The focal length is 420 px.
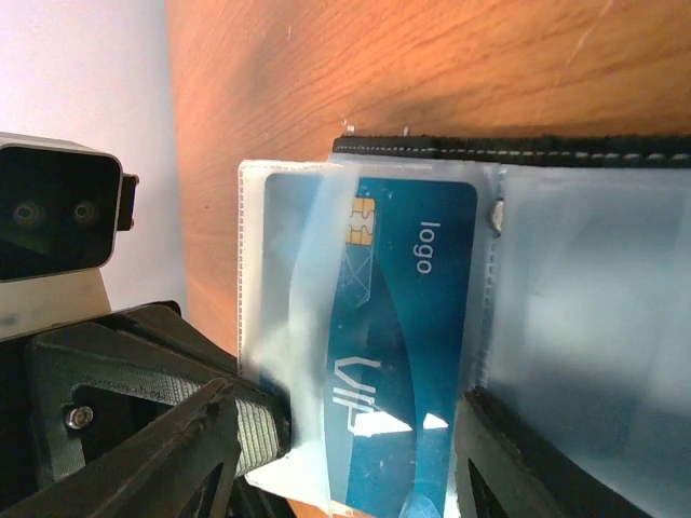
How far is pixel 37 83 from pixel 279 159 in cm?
50.0

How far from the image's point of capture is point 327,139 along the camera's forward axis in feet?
0.529

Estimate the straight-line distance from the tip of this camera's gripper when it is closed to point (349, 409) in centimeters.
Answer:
0.9

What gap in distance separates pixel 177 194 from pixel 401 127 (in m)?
0.562

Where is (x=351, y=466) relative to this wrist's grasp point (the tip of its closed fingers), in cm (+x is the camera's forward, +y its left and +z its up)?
(0.9, 0.0, -2.0)

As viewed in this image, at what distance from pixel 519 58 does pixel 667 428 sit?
0.232 ft

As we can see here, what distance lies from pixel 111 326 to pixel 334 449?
3.65 inches

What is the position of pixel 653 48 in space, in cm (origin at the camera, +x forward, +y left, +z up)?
(6.3, -4.6, 3.1)

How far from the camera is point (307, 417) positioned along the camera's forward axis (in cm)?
11.2

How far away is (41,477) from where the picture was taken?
0.122 m

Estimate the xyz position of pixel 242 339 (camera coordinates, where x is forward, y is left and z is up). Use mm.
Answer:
(124, 30, -24)

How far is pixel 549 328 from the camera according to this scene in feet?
0.261

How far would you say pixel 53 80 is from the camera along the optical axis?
530mm

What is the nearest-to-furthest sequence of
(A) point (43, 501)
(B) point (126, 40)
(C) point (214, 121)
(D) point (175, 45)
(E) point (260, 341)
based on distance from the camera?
(A) point (43, 501) < (E) point (260, 341) < (C) point (214, 121) < (D) point (175, 45) < (B) point (126, 40)

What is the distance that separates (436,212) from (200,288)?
0.445 metres

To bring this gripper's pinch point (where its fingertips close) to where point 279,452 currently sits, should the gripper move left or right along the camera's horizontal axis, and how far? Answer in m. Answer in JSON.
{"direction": "left", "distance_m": 0.019}

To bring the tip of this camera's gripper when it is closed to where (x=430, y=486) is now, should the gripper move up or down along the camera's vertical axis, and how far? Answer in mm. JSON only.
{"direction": "down", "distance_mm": 19}

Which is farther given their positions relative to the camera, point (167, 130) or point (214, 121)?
point (167, 130)

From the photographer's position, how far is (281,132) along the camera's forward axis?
0.673 ft

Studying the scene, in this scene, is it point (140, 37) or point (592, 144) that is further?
point (140, 37)

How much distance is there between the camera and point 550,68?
0.256ft

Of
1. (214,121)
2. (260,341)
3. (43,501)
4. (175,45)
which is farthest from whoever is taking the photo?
(175,45)

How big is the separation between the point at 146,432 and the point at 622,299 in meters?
0.080

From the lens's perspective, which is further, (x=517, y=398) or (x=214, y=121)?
(x=214, y=121)

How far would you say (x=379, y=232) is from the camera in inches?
3.69

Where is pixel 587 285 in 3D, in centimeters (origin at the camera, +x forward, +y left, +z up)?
(7.3, -4.2, -0.5)

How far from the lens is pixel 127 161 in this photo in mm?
576
